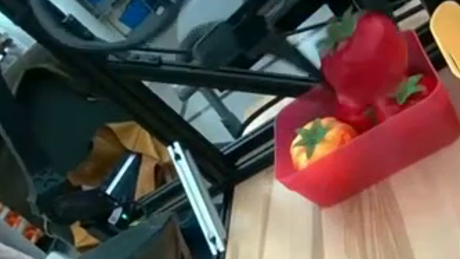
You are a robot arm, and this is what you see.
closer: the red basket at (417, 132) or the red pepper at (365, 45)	The red pepper.
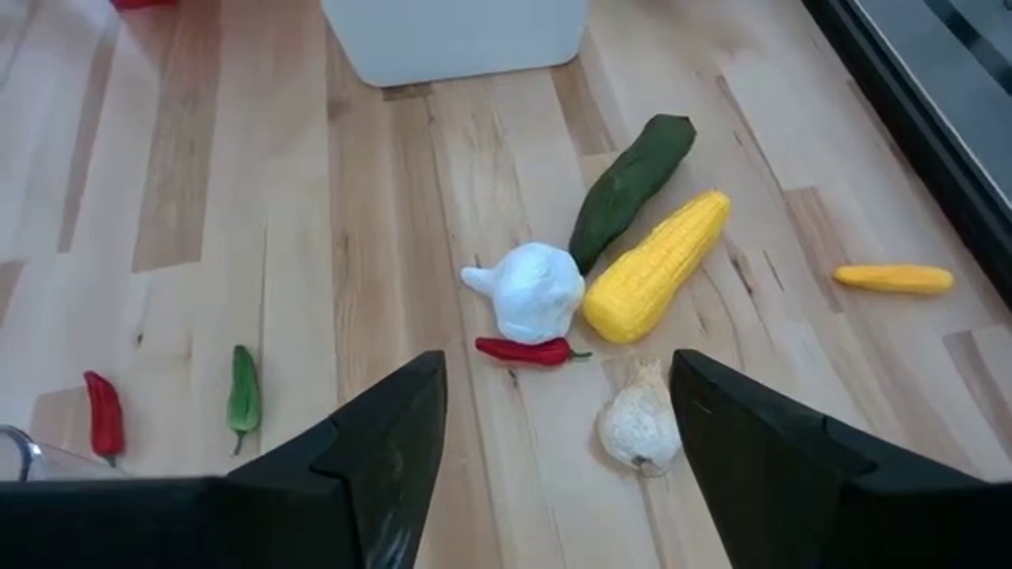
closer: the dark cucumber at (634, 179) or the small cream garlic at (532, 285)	The small cream garlic.
